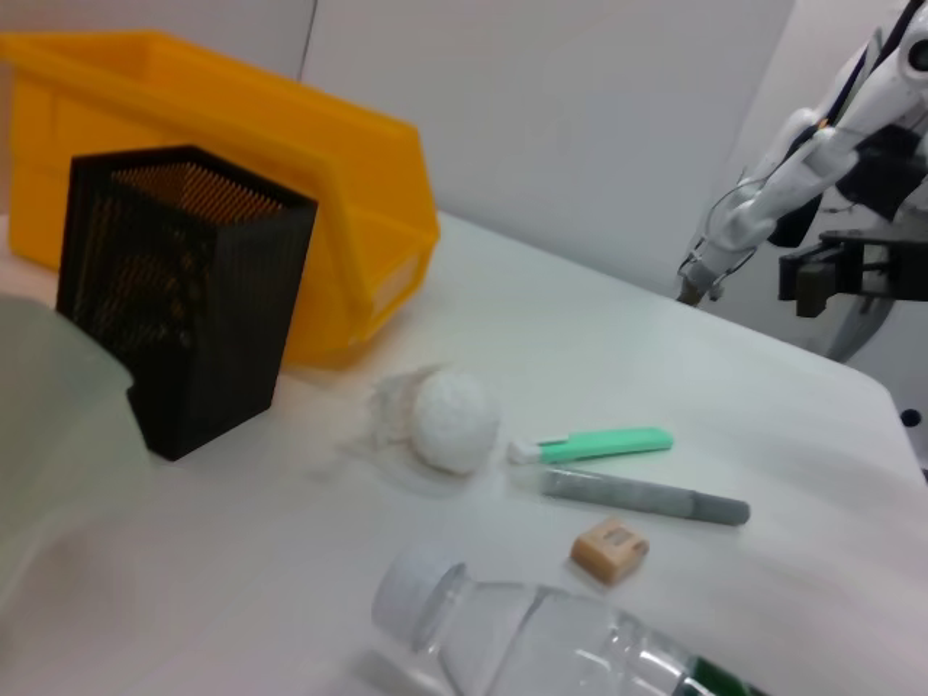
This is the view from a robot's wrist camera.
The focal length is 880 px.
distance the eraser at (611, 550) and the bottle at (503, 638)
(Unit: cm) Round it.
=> 14 centimetres
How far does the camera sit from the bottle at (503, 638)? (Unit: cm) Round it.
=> 27 centimetres
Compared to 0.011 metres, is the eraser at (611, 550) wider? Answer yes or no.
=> Yes
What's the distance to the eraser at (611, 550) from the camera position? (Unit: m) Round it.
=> 0.39 metres
